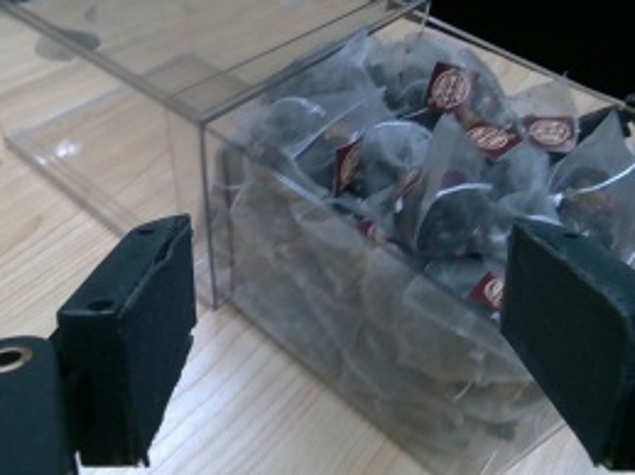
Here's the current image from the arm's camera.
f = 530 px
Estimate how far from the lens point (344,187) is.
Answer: around 19.3 centimeters
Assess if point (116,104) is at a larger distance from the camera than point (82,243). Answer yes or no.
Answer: no
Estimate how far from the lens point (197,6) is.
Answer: around 36.6 centimeters
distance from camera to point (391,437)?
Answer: around 22.1 centimeters
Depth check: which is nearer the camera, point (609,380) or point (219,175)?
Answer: point (609,380)
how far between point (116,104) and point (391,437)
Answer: around 17.3 centimeters
